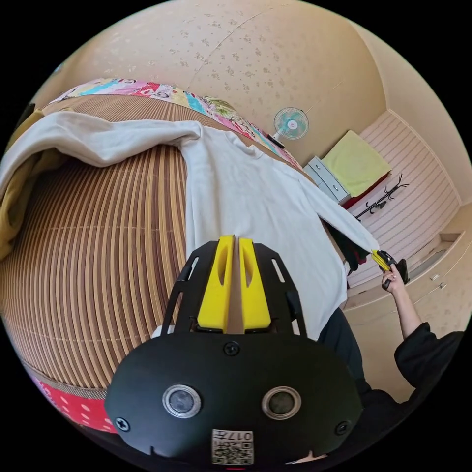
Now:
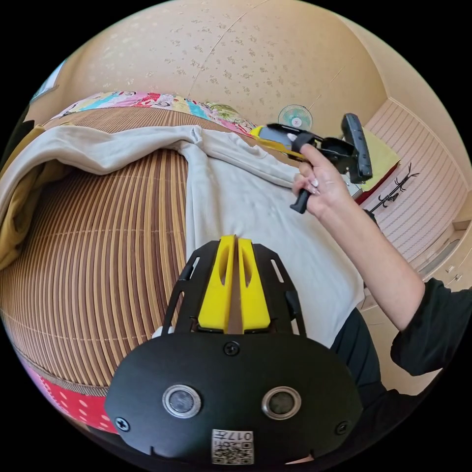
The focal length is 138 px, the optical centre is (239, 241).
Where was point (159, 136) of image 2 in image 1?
[159, 131]
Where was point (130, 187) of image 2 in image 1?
[129, 182]
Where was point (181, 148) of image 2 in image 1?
[181, 145]
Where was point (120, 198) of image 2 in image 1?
[119, 193]
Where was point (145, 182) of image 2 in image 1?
[145, 179]
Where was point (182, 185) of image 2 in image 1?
[181, 183]
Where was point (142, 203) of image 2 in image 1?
[141, 200]
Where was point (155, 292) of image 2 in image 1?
[157, 292]
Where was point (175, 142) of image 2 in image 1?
[176, 139]
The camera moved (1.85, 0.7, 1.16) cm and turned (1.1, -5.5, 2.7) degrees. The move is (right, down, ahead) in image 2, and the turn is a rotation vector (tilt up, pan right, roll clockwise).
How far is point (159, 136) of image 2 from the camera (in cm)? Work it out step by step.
Match in image 1: (159, 131)
Lens distortion: too large to triangulate
Depth by eye ≈ 25.0 cm
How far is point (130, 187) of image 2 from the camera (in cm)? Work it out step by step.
Match in image 1: (129, 182)
Lens distortion: too large to triangulate
Depth by eye ≈ 19.9 cm
